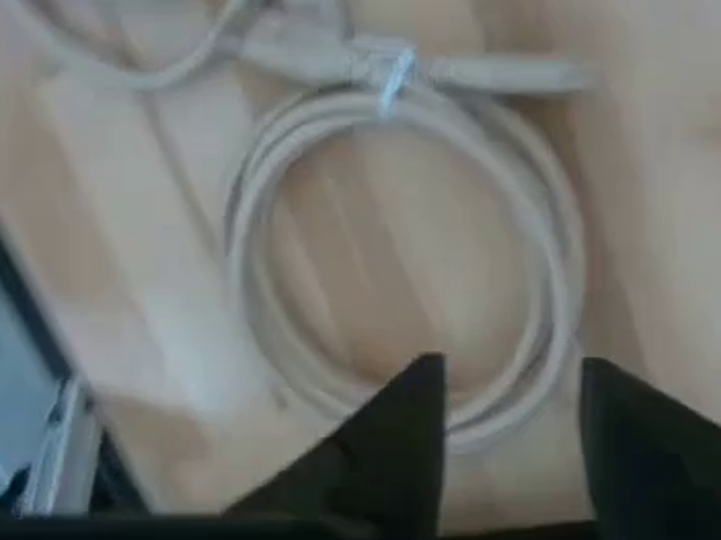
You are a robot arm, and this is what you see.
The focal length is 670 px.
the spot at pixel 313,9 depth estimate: 0.23 metres
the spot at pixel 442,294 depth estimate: 0.25 metres
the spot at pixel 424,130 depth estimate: 0.22 metres
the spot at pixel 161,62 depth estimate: 0.26 metres
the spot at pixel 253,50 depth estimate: 0.24 metres
